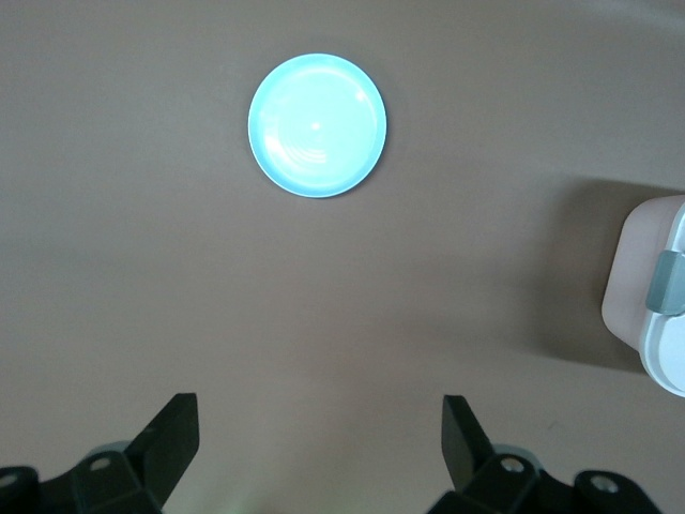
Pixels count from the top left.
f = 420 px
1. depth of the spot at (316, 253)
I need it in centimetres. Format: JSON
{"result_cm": 59.3}
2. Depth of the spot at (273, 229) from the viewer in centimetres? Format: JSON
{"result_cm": 59.1}
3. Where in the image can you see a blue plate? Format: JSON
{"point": [316, 126]}
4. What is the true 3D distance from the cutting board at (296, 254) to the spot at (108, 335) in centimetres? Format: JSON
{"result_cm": null}
